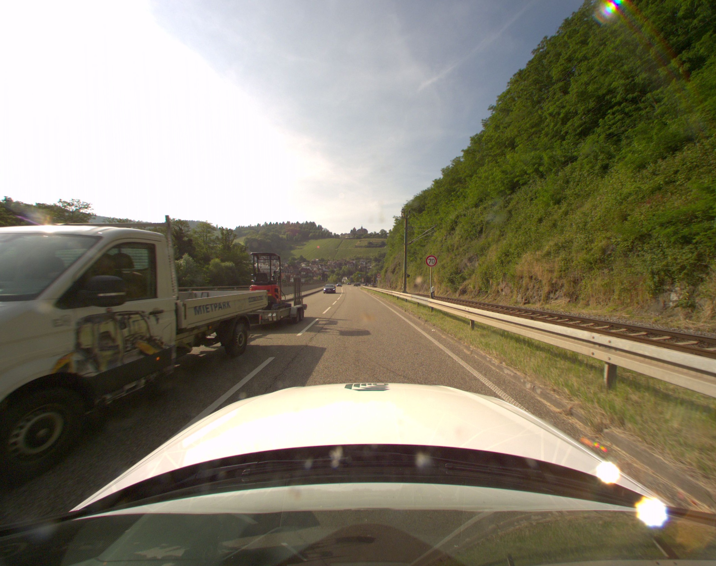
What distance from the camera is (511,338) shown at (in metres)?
5.61

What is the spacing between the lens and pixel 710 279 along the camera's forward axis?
9278 mm

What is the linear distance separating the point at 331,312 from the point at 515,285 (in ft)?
48.4

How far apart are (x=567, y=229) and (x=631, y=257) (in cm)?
557

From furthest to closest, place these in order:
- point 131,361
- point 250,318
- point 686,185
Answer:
point 686,185 > point 250,318 > point 131,361

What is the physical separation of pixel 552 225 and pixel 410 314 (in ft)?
46.5

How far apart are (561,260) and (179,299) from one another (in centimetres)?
1946

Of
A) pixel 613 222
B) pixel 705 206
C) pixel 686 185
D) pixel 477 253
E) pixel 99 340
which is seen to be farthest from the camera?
pixel 477 253

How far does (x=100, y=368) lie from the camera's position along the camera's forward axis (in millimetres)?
2725

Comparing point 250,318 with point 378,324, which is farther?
point 378,324

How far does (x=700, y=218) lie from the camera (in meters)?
9.99

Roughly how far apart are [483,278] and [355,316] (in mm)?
18009

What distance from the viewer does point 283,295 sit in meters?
11.2

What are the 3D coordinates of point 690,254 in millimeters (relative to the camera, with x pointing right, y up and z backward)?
(12039, 993, -9859)

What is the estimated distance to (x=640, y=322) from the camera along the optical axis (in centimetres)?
963

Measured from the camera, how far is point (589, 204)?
16.9 meters

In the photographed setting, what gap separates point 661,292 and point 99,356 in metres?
16.5

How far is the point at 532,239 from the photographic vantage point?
66.3 ft

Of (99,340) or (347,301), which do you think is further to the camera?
(347,301)

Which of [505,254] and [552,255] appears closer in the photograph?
[552,255]

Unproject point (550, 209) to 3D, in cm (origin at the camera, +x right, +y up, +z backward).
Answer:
(1436, 543, -2052)

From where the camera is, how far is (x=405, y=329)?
28.5ft

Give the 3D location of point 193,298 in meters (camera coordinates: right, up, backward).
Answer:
(-2.65, -0.27, -4.19)
